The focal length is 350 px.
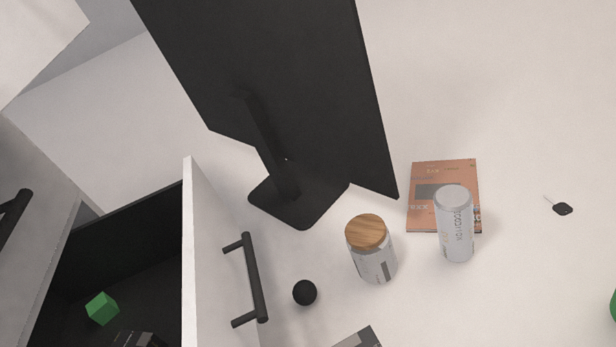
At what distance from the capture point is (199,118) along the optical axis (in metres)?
1.33

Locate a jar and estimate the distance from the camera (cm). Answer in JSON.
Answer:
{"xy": [371, 248], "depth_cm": 52.6}

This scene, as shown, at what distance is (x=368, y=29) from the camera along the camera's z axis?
4.730 feet

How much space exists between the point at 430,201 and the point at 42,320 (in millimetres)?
640

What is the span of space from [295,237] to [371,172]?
25.3cm

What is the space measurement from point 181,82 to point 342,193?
479mm

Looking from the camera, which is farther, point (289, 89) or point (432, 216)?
point (432, 216)

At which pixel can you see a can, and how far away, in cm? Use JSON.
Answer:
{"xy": [454, 222], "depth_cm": 50.5}

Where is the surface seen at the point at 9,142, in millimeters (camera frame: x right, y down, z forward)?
(-313, -33, 367)

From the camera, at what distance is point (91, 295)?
20.90 inches

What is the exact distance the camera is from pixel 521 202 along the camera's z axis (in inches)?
24.25

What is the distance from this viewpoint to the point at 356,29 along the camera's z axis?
38.7cm

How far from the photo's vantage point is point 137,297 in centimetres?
49.7

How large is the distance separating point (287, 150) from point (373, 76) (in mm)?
556

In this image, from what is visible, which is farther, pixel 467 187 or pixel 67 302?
pixel 467 187

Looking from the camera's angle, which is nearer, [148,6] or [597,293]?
[597,293]

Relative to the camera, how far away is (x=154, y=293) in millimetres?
492

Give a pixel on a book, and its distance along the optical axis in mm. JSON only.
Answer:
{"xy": [431, 181], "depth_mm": 706}

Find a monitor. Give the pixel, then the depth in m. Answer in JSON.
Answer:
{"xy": [282, 93], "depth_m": 0.580}

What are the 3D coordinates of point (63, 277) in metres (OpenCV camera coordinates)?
(-0.348, 0.147, 0.499)

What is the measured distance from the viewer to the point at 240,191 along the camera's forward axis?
906 mm
